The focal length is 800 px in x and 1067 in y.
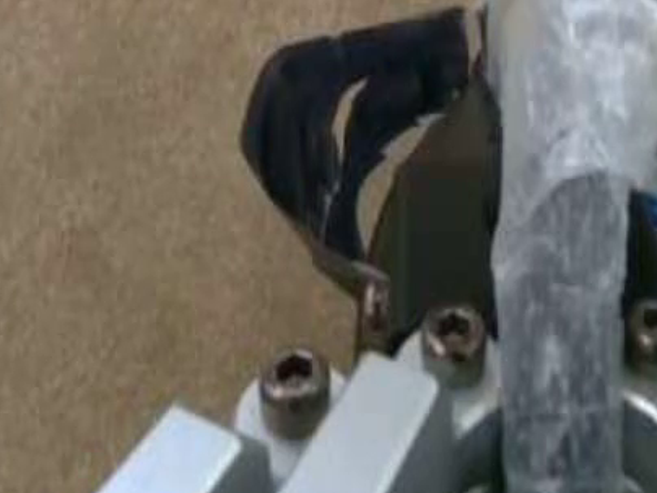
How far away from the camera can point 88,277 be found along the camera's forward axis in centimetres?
44.1

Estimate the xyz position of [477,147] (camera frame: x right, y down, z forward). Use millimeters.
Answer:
(24, -12, 126)

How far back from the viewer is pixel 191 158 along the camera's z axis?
0.474 meters

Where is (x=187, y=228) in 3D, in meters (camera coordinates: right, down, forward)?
(-0.077, -0.009, 0.461)

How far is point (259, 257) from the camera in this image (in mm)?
466

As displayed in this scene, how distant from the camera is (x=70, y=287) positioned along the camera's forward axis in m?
0.439

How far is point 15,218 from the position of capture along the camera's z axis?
0.442 m

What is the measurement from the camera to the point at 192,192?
468 mm

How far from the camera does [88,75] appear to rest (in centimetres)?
47.4

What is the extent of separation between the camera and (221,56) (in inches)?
19.60

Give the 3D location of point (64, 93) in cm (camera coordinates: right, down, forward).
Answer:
(-14.7, -6.6, 46.7)

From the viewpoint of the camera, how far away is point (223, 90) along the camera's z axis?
19.33 inches
